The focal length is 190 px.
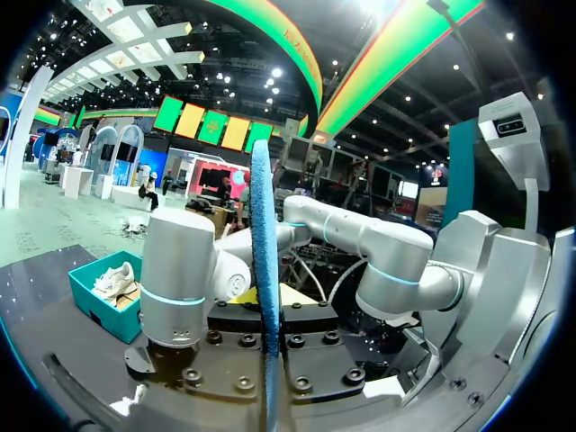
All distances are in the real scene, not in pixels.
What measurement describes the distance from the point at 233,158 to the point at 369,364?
6.964 metres

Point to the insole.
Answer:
(263, 269)

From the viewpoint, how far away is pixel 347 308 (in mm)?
2326

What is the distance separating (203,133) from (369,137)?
252.95 inches

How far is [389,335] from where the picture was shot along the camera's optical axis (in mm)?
1768

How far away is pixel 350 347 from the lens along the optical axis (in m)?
1.532

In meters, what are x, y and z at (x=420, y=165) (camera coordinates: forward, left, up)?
(6.075, -5.697, 2.055)

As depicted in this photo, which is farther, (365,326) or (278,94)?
(278,94)

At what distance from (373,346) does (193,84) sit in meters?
8.461

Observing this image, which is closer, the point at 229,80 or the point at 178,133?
the point at 229,80

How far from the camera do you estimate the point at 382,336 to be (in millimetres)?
1768

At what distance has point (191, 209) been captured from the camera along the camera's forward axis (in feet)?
9.632

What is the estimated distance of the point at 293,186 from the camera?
256.7cm

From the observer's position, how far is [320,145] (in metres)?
2.245

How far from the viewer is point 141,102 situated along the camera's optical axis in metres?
5.545

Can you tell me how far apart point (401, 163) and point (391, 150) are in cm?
67.3

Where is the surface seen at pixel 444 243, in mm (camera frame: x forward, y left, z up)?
(400, -475, -82)

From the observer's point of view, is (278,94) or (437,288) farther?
(278,94)
